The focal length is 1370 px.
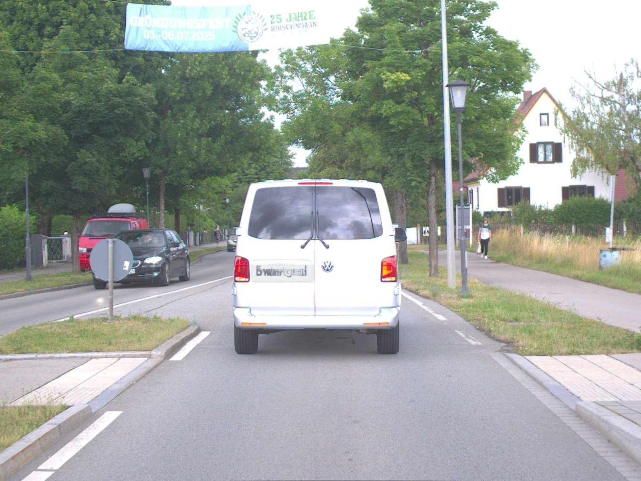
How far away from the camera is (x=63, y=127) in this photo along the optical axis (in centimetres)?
3405

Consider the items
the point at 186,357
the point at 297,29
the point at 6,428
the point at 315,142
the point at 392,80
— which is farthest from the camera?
the point at 315,142

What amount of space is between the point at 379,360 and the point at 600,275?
21785 mm

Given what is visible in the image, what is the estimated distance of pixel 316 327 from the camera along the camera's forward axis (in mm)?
14293

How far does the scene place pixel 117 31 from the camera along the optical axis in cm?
5536

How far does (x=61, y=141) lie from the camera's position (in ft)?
110

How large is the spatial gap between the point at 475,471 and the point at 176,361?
7057 millimetres

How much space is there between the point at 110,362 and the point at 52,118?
2053cm

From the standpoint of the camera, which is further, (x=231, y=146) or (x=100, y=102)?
(x=231, y=146)

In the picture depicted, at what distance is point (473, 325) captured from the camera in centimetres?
2003

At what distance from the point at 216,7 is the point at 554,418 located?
20.6 m

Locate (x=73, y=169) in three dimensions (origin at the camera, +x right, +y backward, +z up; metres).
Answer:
(-7.01, -39.00, 2.01)

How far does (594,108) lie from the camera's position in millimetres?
79565

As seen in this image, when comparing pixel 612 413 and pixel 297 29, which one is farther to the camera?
pixel 297 29

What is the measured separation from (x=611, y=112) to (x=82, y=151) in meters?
47.1

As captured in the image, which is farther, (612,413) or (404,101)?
(404,101)

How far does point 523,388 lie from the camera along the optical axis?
494 inches

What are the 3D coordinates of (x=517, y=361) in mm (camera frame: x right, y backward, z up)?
(2163, -15029, -1313)

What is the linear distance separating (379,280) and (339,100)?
30391mm

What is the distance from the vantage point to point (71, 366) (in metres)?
14.2

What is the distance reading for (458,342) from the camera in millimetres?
17098

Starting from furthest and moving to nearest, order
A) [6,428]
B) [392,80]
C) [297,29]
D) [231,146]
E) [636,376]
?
1. [231,146]
2. [392,80]
3. [297,29]
4. [636,376]
5. [6,428]

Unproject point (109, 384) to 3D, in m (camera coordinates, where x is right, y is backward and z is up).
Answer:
(-1.94, -12.69, -1.32)
